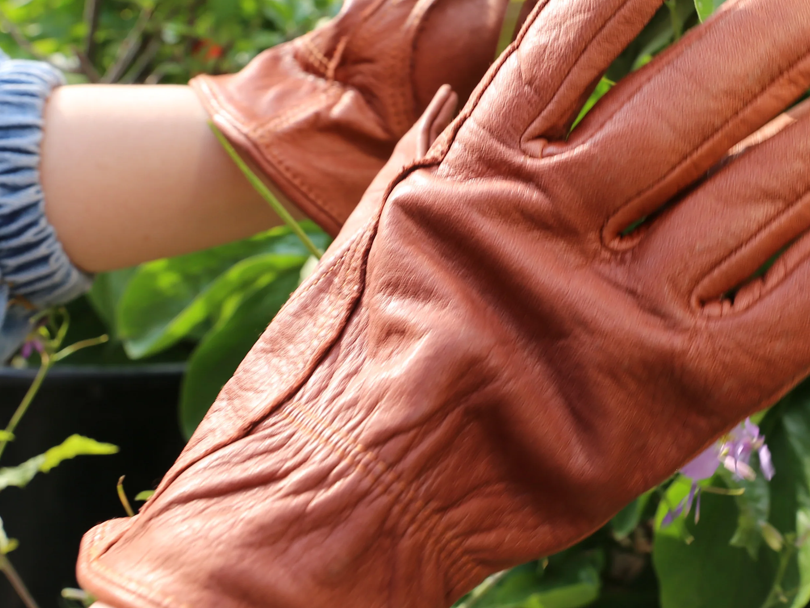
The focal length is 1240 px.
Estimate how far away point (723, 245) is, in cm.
31.5
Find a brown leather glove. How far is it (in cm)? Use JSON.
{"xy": [528, 327], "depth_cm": 32.3}
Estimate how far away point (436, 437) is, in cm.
31.4
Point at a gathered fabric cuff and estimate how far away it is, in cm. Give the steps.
Position in the image: (23, 188)
Opposite edges: (8, 60), (39, 305)
Apparent span = √((39 − 8)² + (305 − 60)²) = 247 px
Physical span ≈ 8.6 cm
Distance from the camera = focal length × physical span / apparent span = 1240 × 8.6 / 247 = 43.2 cm
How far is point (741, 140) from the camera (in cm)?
32.4
